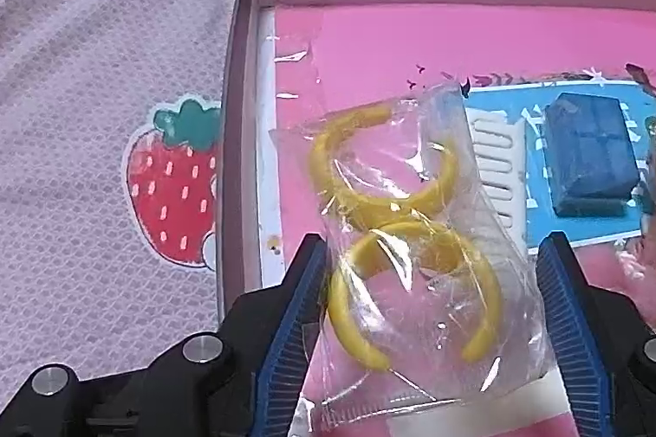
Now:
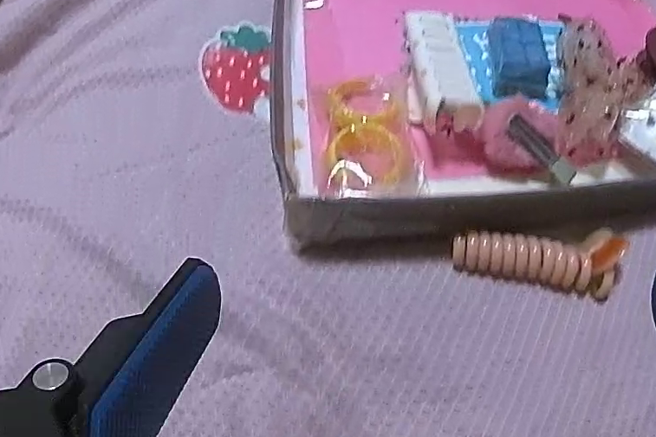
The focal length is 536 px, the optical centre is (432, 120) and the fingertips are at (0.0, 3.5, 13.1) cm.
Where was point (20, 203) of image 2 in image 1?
out of view
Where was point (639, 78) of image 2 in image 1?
out of view
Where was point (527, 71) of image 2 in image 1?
[609, 186]
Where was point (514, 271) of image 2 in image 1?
out of view
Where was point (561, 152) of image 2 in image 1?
out of view
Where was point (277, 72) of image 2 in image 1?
[233, 189]
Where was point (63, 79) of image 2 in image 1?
out of view
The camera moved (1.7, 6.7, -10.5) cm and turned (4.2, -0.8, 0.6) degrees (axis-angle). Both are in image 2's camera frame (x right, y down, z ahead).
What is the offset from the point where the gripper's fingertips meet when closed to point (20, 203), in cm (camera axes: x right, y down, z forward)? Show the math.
Match in image 1: out of view, so can't triangulate
Depth by eye ≈ 20.0 cm
Right of the camera ≈ -19.9 cm
Down from the camera ≈ 4.0 cm
From the fingertips = (right, down, depth) - fingertips = (-19.9, 4.0, 20.0) - (0.0, 3.5, 13.1) = (-19.9, 0.5, 6.9) cm
Between the fingers? no
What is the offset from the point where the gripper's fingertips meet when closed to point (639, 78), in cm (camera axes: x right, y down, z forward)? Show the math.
Match in image 1: out of view, so can't triangulate
Depth by eye ≈ 30.8 cm
Right of the camera ≈ 12.6 cm
Down from the camera ≈ -2.6 cm
From the fingertips = (right, down, depth) - fingertips = (12.6, -2.6, 30.8) - (0.0, 3.5, 13.1) = (12.6, -6.1, 17.7) cm
Between the fingers? no
